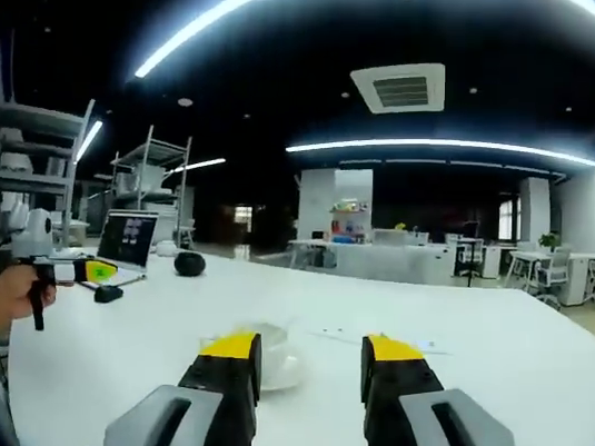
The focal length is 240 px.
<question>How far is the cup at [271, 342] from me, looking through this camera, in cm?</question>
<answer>28.9 cm</answer>
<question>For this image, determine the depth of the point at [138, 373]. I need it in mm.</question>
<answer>228 mm</answer>
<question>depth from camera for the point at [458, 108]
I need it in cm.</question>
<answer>218.4 cm</answer>
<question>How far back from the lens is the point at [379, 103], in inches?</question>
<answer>95.2 in</answer>
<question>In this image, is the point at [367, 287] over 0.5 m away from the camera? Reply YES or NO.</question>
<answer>YES</answer>
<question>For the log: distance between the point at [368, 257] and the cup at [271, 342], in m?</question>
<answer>0.903 m</answer>
